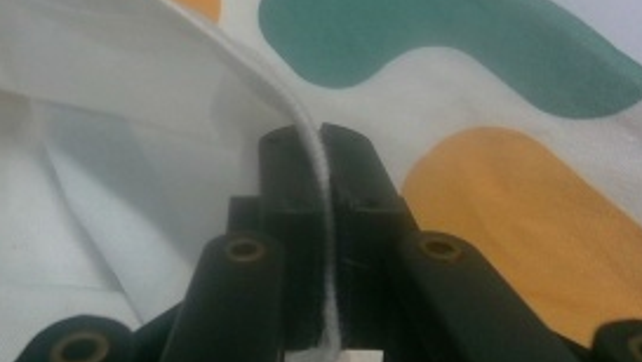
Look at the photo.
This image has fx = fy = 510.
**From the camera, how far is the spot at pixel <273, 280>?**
6.7 centimeters

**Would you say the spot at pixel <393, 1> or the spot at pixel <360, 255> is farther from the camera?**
the spot at pixel <393, 1>

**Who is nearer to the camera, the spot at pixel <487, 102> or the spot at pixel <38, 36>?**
the spot at pixel <38, 36>

